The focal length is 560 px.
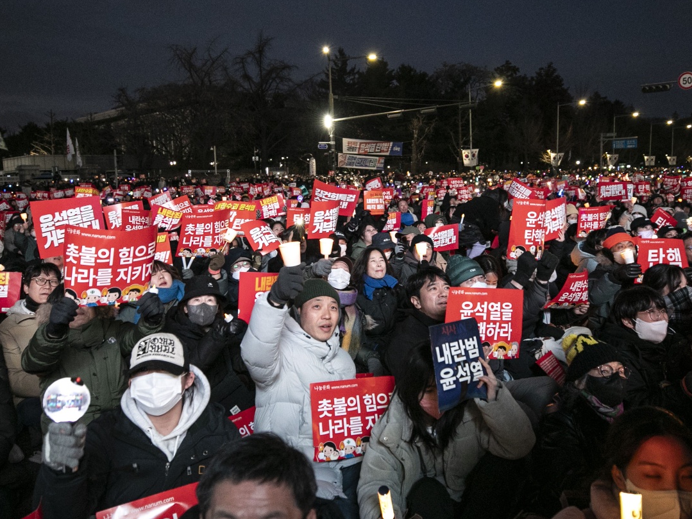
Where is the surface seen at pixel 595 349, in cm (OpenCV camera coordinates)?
(157, 57, 352)

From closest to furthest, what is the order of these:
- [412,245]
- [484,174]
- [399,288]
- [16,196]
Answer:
[399,288] → [412,245] → [16,196] → [484,174]

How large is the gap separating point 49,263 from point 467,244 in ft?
21.9

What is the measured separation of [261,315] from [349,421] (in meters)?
0.84

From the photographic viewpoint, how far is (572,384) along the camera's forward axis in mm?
3537

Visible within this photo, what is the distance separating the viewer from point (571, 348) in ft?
13.6

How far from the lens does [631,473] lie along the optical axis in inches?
78.5

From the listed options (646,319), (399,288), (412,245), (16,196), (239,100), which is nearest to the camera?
(646,319)

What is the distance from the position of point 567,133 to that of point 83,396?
71113 mm

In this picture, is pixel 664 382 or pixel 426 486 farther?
pixel 664 382

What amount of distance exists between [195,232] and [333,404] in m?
5.22

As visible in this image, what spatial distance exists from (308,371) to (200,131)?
45972 millimetres

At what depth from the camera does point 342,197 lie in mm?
11654

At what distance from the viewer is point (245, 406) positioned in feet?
14.6

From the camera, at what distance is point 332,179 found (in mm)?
28790

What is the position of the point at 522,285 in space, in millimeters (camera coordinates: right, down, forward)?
(2048, 294, 6503)

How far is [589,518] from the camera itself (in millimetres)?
2057

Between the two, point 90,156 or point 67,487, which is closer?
point 67,487

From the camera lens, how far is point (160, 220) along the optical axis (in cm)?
899

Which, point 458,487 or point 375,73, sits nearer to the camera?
point 458,487

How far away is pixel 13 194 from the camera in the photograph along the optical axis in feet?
66.6

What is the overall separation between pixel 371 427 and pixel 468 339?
0.98 meters

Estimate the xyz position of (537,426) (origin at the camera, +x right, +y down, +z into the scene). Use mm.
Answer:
(1215, 1058, 3556)
